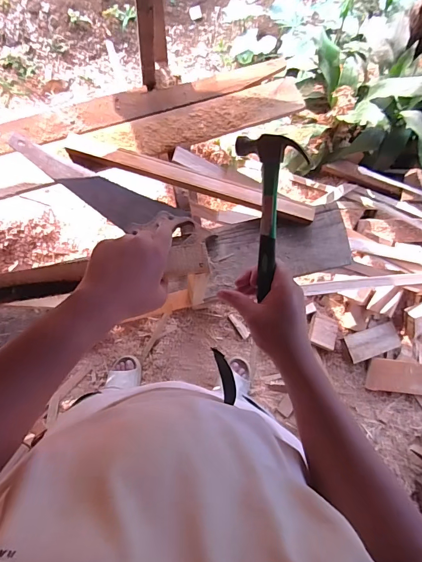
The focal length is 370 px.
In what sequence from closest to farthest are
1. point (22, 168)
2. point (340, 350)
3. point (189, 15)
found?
point (22, 168)
point (340, 350)
point (189, 15)

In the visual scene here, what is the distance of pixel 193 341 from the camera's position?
1.425m

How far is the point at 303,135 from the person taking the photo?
3.997 ft

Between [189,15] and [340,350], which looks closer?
[340,350]

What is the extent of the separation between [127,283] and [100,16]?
2.344m

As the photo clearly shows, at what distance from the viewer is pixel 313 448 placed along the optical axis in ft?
1.401

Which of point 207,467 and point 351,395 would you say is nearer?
point 207,467

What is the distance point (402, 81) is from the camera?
111.6 cm

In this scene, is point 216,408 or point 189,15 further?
point 189,15

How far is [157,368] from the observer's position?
137.7 centimetres

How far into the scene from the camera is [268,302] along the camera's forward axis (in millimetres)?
456

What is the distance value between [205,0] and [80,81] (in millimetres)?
946

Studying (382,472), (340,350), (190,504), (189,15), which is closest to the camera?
(190,504)

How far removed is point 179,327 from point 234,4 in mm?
2172

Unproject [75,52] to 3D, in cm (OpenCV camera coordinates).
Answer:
(-78.5, -132.9, 212.4)

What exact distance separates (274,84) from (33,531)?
0.996 m

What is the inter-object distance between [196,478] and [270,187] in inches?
12.98

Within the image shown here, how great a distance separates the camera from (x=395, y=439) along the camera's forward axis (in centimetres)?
138.8

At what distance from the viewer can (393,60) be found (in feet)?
4.088

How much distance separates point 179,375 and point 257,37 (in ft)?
6.469

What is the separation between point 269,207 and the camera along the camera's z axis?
1.506 ft

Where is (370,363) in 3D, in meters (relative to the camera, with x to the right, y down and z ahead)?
(0.609, 0.316, 1.395)

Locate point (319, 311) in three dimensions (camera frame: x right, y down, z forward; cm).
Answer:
(42.0, 11.7, 141.7)
